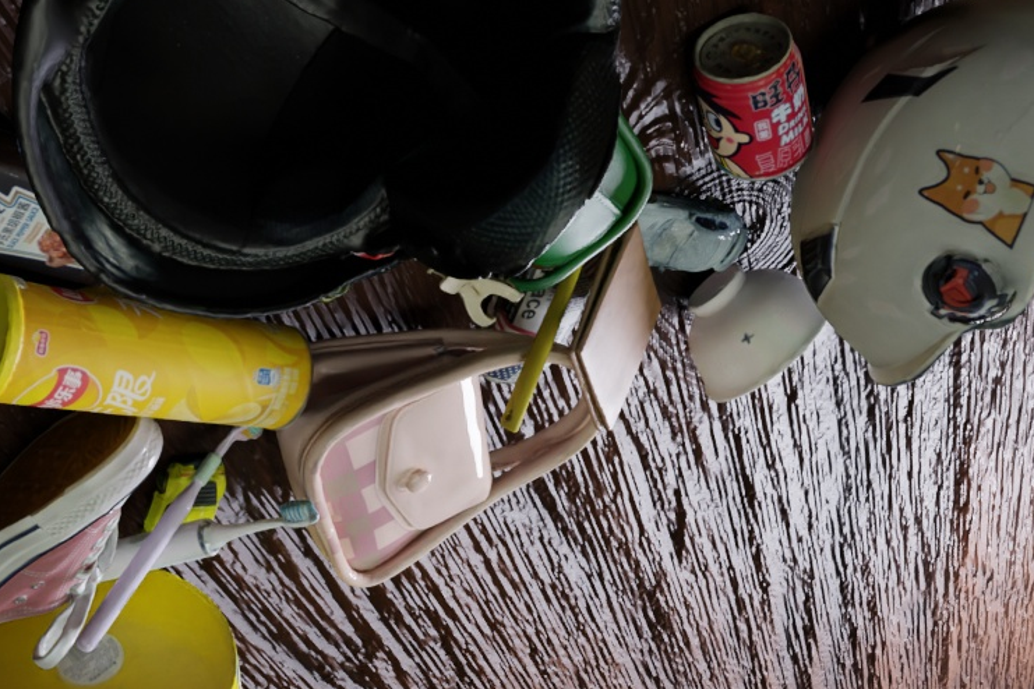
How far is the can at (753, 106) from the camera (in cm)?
82.0
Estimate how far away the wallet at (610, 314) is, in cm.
86.1
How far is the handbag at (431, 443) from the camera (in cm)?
90.1
